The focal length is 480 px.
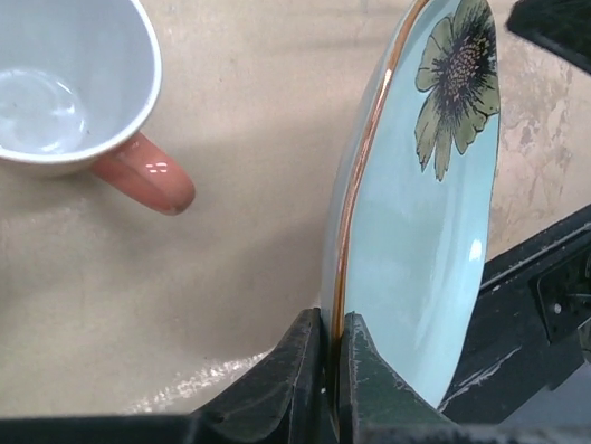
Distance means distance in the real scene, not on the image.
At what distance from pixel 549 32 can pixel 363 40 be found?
194mm

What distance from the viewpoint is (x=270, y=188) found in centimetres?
32.7

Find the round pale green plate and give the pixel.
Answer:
(427, 226)

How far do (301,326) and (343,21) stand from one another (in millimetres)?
301

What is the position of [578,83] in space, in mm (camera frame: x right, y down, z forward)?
(317, -156, 507)

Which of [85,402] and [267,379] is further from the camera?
[85,402]

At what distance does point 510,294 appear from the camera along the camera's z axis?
423 millimetres

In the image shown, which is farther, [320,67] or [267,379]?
[320,67]

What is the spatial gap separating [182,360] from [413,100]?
202mm

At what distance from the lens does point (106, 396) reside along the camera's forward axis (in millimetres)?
271

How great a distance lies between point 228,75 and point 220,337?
16.5cm

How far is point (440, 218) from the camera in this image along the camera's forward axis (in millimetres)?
219

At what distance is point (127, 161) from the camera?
209 millimetres

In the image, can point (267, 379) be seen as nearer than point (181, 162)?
Yes

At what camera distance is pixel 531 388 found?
1.379ft

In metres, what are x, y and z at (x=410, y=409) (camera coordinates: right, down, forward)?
(0.018, 0.030, 0.073)

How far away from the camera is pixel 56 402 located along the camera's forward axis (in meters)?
0.26

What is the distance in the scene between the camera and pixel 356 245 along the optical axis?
0.17 metres
